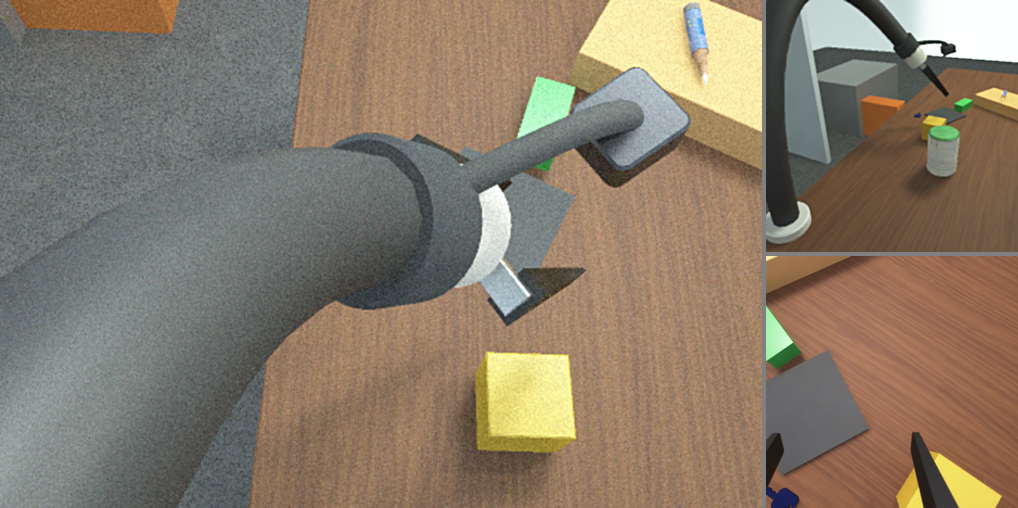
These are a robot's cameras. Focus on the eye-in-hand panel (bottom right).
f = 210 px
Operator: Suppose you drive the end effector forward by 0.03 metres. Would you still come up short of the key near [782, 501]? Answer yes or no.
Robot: Yes.
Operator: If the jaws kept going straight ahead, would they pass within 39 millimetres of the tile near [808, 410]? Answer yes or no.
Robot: No.
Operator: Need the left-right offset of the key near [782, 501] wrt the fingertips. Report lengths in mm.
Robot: From here, 78 millimetres to the left.
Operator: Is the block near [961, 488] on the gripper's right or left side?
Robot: The block near [961, 488]? right.
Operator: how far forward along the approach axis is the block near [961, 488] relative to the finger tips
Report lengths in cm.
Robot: Roughly 2.3 centimetres ahead of the tips.
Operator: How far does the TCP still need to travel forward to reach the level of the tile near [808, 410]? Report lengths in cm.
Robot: Close to 11.2 centimetres.
